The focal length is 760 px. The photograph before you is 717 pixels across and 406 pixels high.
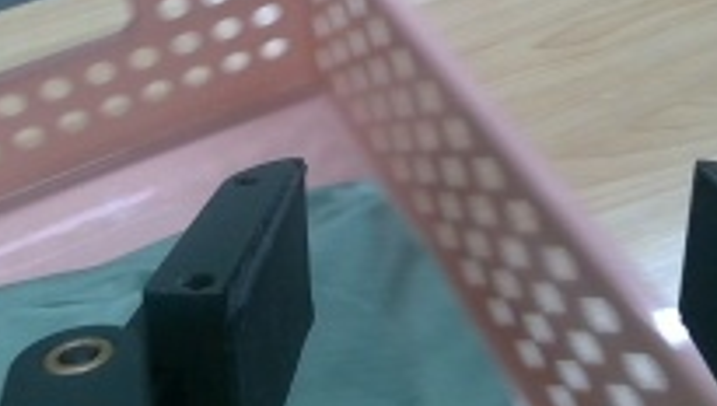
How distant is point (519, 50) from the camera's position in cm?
31.1

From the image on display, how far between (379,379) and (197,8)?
13.8 cm

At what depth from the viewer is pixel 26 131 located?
0.27m

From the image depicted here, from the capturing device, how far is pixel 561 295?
17.9 centimetres

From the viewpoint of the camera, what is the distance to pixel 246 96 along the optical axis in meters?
0.30

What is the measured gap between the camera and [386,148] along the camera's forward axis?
0.26m

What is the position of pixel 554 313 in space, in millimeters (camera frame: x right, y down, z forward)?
(49, 27, 186)

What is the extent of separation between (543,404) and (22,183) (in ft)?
0.64

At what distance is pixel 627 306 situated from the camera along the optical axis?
0.15m

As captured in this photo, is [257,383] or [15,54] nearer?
[257,383]

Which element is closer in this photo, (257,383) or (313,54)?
(257,383)

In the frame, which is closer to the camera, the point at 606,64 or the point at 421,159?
the point at 421,159

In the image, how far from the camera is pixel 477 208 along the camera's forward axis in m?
0.20

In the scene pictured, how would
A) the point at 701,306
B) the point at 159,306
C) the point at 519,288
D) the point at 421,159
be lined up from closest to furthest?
the point at 159,306 < the point at 701,306 < the point at 519,288 < the point at 421,159

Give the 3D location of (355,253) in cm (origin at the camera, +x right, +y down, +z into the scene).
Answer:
(0.0, 1.7, 25.5)

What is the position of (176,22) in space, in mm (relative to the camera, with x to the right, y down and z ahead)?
(-61, -62, 265)

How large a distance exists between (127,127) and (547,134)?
0.15 m

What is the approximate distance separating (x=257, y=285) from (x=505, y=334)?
6.07 inches

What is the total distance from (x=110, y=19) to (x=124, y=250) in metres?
0.12

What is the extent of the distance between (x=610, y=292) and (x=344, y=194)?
128 mm

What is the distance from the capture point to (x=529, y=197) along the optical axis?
0.17 meters

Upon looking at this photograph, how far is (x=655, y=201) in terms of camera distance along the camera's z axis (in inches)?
10.26

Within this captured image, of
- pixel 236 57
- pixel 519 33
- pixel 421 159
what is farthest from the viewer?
pixel 519 33
